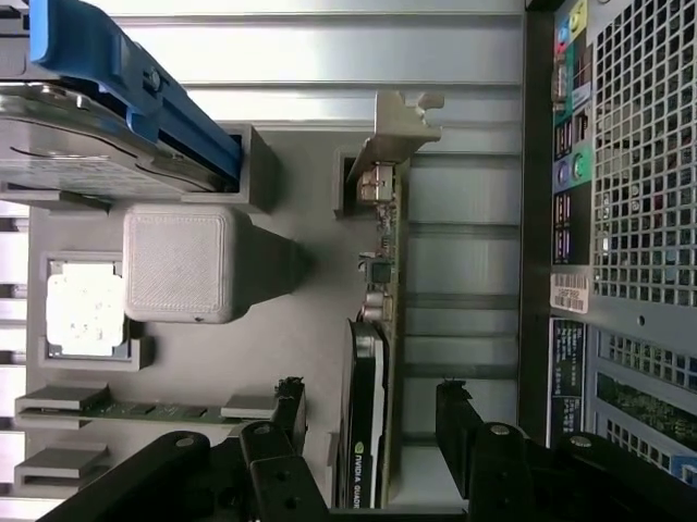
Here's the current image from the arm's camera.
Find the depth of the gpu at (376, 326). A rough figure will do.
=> 17 centimeters
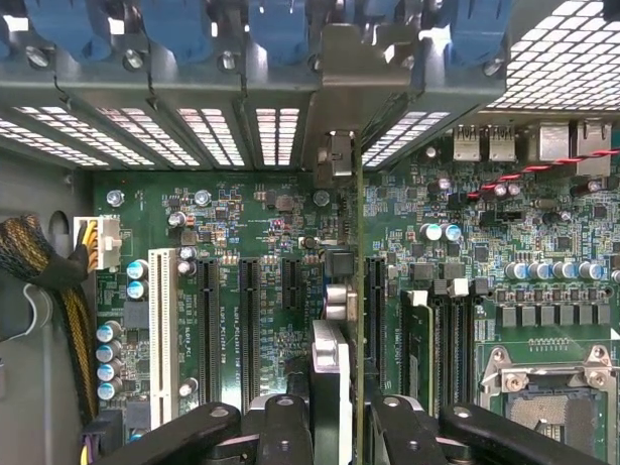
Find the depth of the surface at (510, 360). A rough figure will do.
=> 21 centimeters
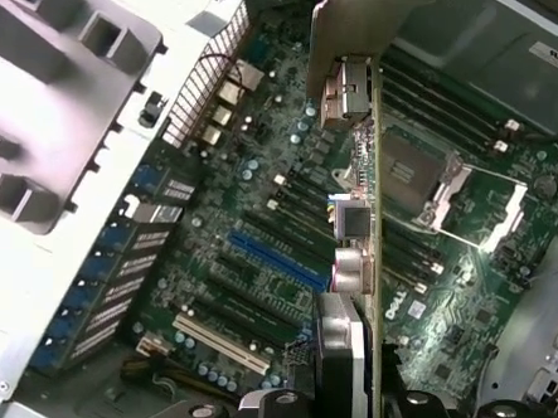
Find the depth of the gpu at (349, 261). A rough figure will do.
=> 14 centimeters
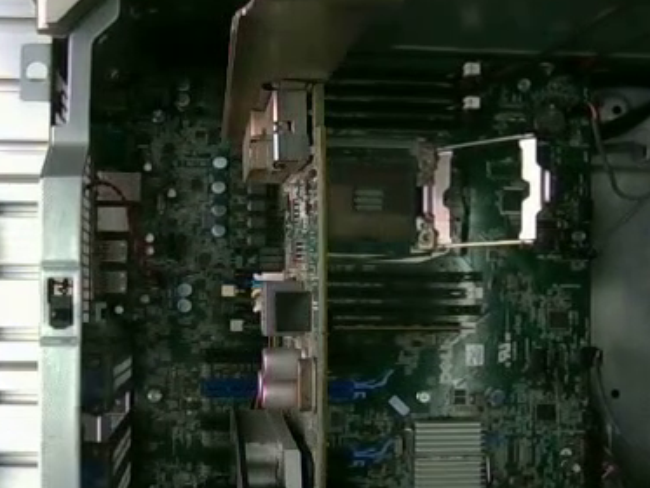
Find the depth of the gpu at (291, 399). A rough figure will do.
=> 14 centimeters
